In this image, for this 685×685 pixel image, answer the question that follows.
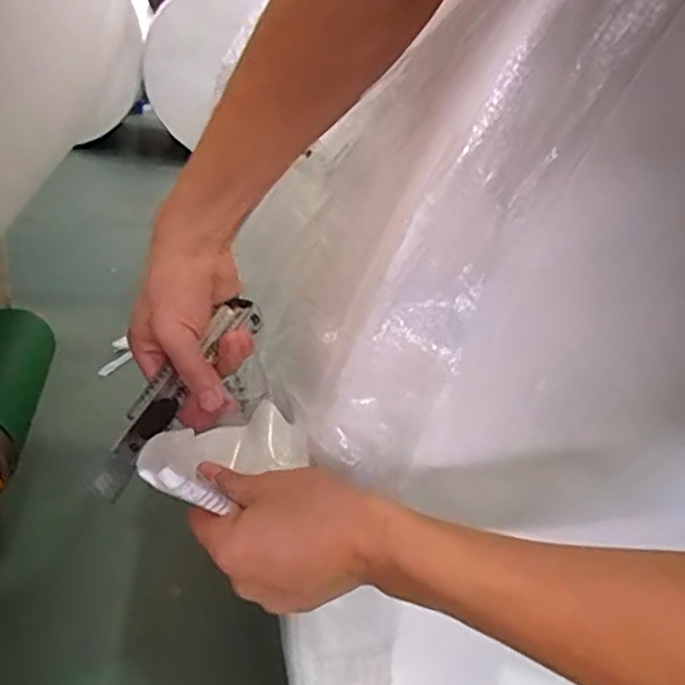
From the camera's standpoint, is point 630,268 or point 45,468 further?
point 45,468

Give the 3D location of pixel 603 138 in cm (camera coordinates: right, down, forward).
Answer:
(13.9, -10.8, 36.5)

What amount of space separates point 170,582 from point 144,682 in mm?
205

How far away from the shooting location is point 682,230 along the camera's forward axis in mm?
407

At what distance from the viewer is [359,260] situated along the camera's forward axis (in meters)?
0.423

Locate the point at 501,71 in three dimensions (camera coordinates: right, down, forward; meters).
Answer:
(0.080, -0.136, 0.345)

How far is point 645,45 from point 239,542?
0.327 meters

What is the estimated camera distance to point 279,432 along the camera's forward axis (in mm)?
456

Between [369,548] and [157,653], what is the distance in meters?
1.038

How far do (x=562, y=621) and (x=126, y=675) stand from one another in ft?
3.632

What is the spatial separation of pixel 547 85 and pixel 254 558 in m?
0.282

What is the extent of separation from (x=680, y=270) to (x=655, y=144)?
3.25 inches

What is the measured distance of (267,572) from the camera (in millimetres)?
350

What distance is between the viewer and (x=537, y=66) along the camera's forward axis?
341mm

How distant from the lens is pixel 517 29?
1.131 ft

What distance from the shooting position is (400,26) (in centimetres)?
40.0

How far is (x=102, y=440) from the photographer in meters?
2.139

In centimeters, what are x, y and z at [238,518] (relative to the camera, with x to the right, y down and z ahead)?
(-5.6, 9.5, 36.6)

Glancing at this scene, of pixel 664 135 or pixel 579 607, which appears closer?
pixel 579 607

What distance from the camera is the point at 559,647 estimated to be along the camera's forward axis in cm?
27.2

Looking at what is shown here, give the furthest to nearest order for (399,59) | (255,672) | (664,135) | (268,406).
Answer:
1. (255,672)
2. (268,406)
3. (399,59)
4. (664,135)

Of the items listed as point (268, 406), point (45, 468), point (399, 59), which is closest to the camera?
point (399, 59)

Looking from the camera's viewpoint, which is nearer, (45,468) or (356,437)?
(356,437)
